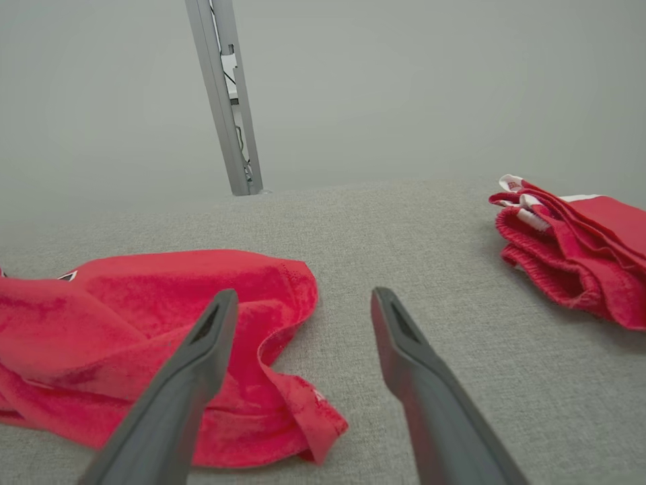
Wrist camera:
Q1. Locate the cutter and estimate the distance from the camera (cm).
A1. not in this picture

Q2. What's nearer the camera in this picture, the spot at <143, 298> or the metal post?
A2. the spot at <143, 298>

